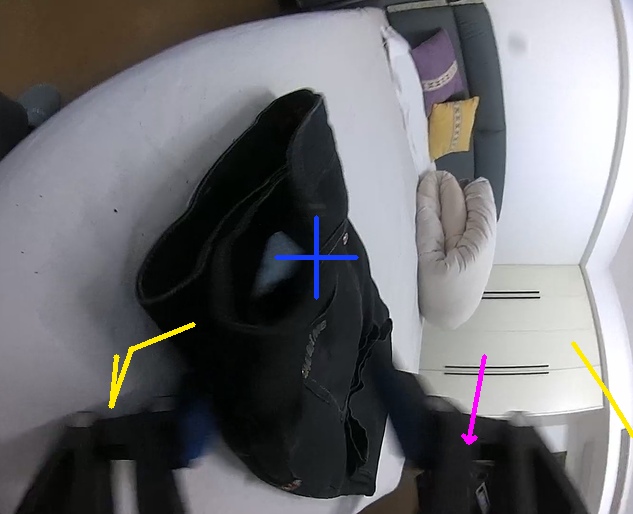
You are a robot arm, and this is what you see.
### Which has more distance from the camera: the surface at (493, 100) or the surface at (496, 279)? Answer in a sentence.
It's the surface at (496, 279).

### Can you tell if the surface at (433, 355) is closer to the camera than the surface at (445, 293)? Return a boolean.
false

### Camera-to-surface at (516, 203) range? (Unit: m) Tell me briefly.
2.38m, roughly.

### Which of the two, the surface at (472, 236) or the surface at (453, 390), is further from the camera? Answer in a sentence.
The surface at (453, 390) is the farther one.

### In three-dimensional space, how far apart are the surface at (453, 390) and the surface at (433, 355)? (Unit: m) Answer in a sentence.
The distance is about 0.51m.

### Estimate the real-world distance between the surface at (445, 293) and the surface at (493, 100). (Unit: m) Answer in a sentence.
It's about 1.53m.

